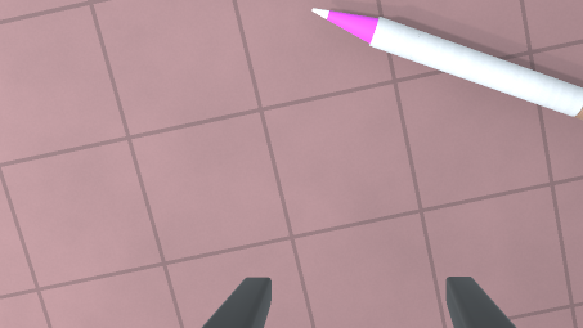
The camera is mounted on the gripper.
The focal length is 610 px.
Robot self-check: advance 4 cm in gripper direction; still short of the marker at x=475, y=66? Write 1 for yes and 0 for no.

1

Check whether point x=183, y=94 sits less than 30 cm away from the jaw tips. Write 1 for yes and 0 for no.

1

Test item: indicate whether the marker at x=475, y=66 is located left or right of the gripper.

right

